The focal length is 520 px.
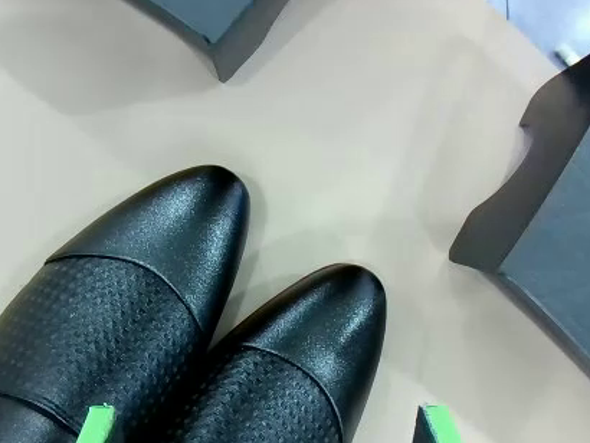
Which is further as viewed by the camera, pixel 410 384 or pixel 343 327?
pixel 410 384

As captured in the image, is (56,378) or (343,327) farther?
(343,327)

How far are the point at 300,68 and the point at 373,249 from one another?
0.378ft

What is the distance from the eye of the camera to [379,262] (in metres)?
0.285

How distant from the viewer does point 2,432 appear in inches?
5.68

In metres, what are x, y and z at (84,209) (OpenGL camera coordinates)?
(-0.108, 0.008, -0.253)

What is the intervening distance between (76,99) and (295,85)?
12.5 centimetres

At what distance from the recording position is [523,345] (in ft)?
0.976

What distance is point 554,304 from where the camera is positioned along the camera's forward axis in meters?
0.236

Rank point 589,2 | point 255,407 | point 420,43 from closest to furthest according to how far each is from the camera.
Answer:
point 255,407
point 420,43
point 589,2

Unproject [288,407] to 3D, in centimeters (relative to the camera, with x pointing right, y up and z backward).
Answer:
(-0.2, -7.6, -20.4)

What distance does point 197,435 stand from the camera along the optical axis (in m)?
0.185

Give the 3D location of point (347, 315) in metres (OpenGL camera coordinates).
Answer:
(0.024, -0.042, -0.233)

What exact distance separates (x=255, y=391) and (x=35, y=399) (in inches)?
3.43

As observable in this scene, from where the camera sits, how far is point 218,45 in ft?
0.764

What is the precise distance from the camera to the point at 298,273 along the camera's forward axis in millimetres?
273

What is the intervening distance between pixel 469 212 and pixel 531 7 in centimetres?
137.3

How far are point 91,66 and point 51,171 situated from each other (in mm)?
66

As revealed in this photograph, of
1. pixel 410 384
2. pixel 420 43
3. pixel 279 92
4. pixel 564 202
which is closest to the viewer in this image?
pixel 564 202

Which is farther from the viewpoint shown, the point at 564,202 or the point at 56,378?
the point at 564,202

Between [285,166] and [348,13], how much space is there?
0.394ft

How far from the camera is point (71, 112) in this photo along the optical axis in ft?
0.864

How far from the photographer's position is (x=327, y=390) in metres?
0.218
